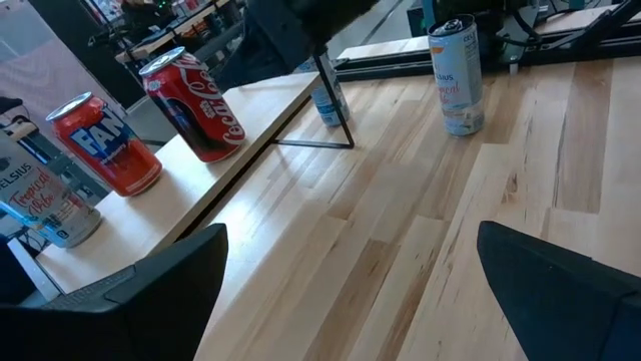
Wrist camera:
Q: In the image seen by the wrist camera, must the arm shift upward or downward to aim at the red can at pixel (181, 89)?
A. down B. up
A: B. up
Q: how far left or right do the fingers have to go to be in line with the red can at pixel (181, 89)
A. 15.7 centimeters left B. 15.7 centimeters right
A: A. 15.7 centimeters left
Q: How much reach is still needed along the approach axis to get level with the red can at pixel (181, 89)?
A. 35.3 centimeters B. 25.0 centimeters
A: B. 25.0 centimeters
